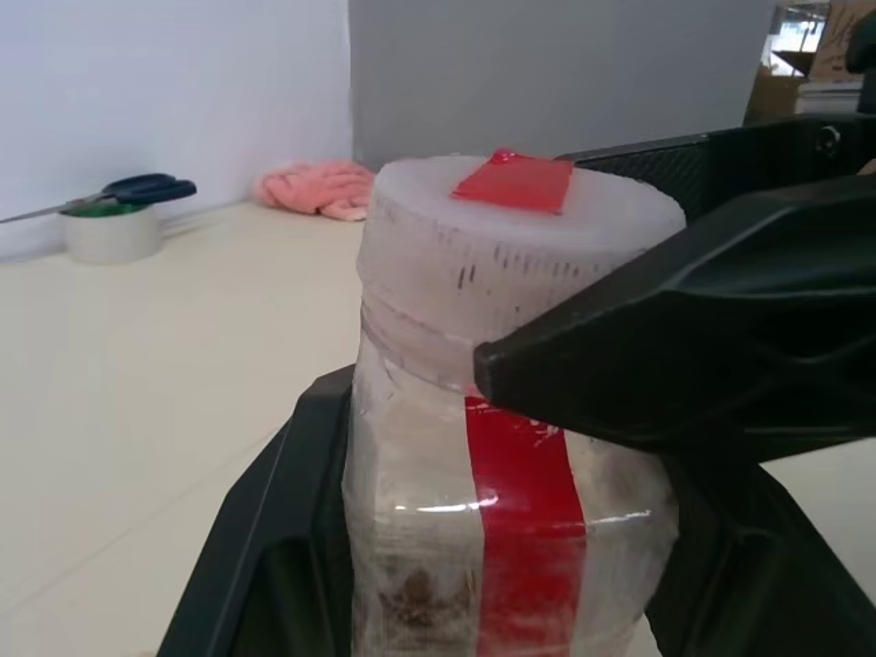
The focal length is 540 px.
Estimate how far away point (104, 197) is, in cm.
53.6
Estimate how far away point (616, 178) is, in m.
0.08
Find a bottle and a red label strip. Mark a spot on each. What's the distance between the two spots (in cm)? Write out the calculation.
Bottle: at (509, 534), depth: about 5.7 cm
Red label strip: at (524, 485), depth: about 6.0 cm
Offset in the image plane: about 0.5 cm
Depth offset = 6.0 - 5.7 = 0.3 cm
Straight-line distance = sqrt(offset in the image plane^2 + depth offset^2) = sqrt(0.5^2 + 0.3^2) = 0.6 cm
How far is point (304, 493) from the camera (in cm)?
6.1
